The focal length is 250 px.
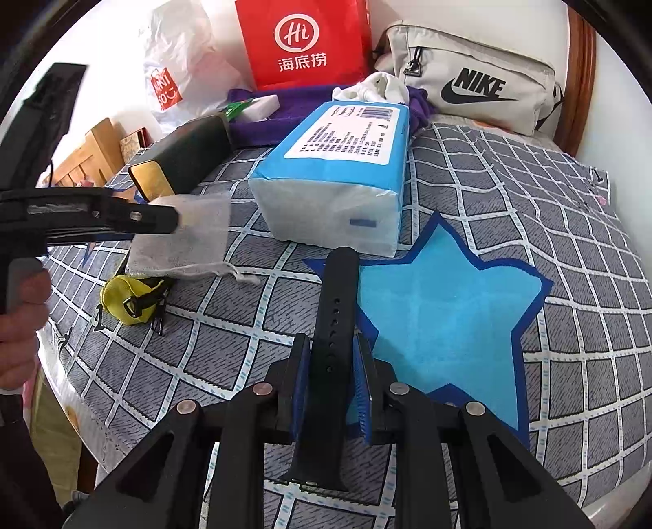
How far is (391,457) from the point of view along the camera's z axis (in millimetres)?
87

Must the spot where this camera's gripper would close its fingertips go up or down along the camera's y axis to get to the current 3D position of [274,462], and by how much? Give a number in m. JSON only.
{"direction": "down", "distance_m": 0.050}

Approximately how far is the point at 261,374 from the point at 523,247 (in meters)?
0.184

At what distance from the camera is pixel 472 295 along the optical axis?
12.9cm

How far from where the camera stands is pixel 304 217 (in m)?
0.149

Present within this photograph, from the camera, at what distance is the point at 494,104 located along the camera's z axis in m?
0.281

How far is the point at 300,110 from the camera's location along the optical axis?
359mm

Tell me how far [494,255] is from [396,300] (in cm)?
7.8

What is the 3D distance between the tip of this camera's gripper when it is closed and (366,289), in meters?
0.037

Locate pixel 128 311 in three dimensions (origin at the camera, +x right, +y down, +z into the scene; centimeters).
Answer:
(-14.3, 2.4, 13.3)

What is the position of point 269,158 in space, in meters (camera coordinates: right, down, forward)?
(-0.040, -0.076, 0.145)

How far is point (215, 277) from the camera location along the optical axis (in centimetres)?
16.1

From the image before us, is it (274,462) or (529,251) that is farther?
(529,251)

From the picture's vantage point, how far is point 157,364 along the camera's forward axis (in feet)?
0.417

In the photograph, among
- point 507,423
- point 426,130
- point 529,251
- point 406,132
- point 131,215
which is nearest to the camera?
point 507,423

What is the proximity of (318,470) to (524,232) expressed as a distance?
0.199 m

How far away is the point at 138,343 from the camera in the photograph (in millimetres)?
137

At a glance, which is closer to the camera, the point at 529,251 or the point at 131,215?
the point at 131,215

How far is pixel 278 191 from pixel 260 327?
0.079 meters

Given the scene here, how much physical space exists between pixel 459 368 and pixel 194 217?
0.216 m

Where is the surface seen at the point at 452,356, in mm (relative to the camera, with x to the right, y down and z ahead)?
(60, 40, 111)

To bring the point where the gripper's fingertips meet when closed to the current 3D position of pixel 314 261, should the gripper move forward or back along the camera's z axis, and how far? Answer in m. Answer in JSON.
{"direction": "forward", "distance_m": 0.030}

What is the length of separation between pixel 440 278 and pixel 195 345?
0.507 feet

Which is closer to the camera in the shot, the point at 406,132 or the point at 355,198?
the point at 355,198

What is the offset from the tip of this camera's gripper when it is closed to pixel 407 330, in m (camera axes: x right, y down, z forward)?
(0.039, -0.009, -0.004)

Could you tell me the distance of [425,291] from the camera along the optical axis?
0.137 metres

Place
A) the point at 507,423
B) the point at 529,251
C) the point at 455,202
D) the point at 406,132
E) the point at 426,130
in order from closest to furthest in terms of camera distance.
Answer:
the point at 507,423, the point at 529,251, the point at 406,132, the point at 455,202, the point at 426,130
